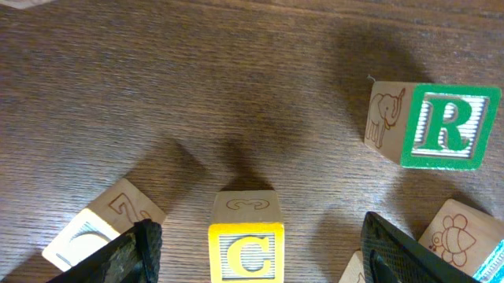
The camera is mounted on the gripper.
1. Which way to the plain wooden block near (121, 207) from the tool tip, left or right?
left
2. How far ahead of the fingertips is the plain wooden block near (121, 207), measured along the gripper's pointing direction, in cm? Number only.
1.5
